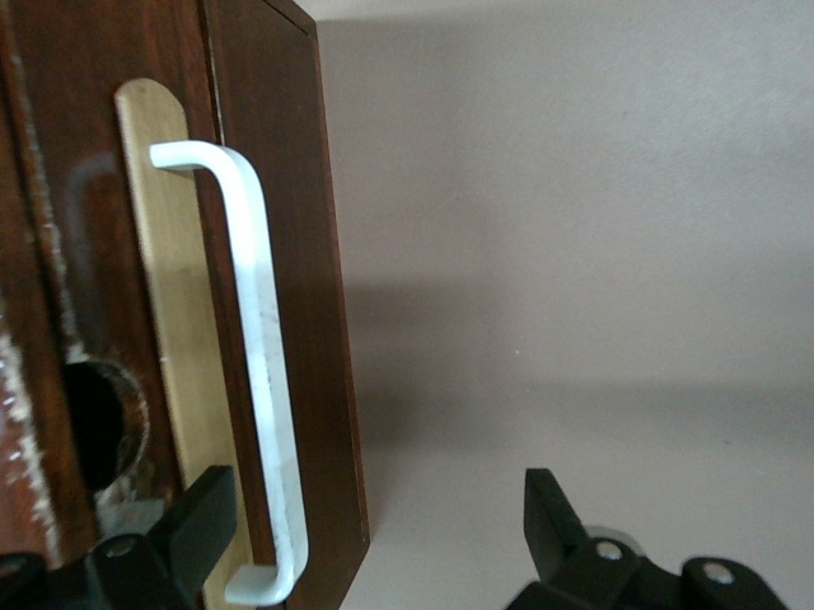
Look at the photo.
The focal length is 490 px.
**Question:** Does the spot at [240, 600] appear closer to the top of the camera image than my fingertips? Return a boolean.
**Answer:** false

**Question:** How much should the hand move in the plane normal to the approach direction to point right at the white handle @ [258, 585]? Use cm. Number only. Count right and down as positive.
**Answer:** -4.4, 3.7

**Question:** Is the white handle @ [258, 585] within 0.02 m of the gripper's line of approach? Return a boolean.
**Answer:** false

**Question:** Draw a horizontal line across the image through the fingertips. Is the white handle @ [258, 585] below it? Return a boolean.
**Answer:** true

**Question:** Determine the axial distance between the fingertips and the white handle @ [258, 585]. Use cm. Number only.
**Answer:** 0.8

